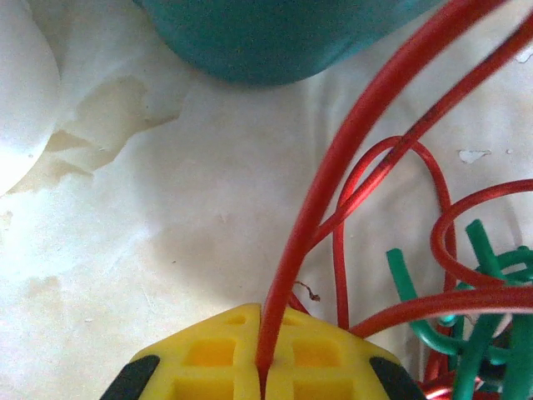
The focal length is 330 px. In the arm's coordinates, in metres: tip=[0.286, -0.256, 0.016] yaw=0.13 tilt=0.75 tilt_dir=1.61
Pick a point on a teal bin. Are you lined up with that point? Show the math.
Teal bin: at (254, 42)
Spot straight below the gripper: (262, 321)
Offset right in the picture ≈ -0.006 m
Offset up in the picture ≈ 0.072 m
Picture right, in the arm's axes = (cos(yaw), sin(yaw)) = (cos(0.13), sin(0.13)) = (0.992, 0.130)
Picture up, in the arm's axes = (-sin(yaw), cos(yaw)) = (-0.130, 0.992)
Move = offset right * picture right + offset up * picture up = -0.006 * (0.992, 0.130) + 0.072 * (-0.130, 0.992) = (-0.015, 0.071) m
Goal = tip + move = (0.286, -0.256) + (-0.015, 0.071) = (0.271, -0.185) m
Length of the move = sqrt((-0.015)^2 + 0.071^2) = 0.073 m
Lined up (within 0.02 m)? 0.073 >= 0.02, so no
